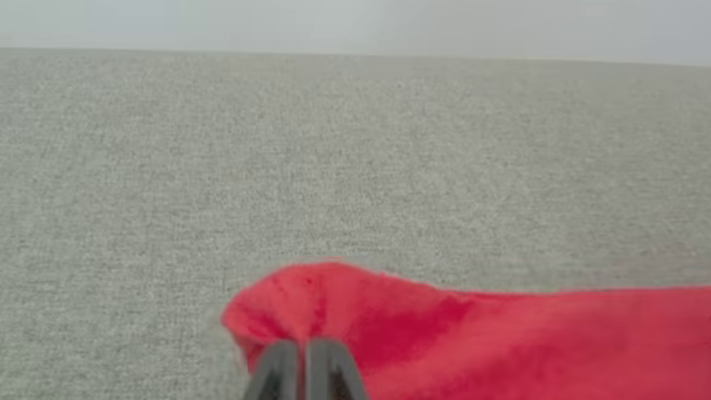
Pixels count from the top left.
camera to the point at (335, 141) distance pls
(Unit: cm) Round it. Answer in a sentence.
It's roughly 24 cm from the lens.
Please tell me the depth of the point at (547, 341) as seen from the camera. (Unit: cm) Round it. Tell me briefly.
Approximately 16 cm.
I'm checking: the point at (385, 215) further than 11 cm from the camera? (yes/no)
Yes
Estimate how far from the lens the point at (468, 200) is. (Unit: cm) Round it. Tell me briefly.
Close to 22 cm.
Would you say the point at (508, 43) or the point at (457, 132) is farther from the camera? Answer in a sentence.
That's the point at (508, 43).
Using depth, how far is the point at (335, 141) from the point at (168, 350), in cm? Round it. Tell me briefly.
Around 11 cm, point to point.
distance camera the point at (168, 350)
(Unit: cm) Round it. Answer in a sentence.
That's 15 cm.
